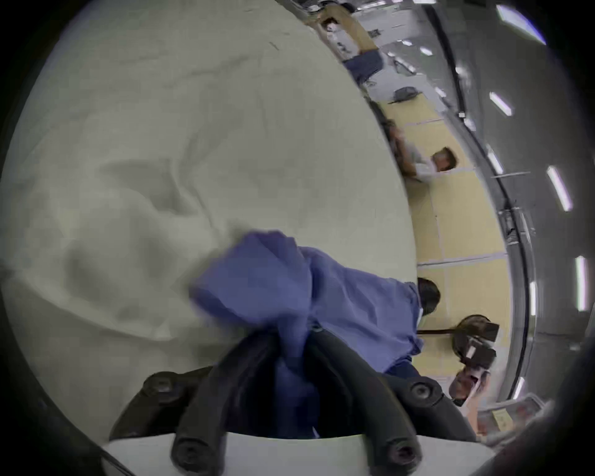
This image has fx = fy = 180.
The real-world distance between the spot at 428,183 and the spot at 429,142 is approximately 69 cm.
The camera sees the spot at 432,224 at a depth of 137 cm.
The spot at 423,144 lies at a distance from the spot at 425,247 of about 135 cm.
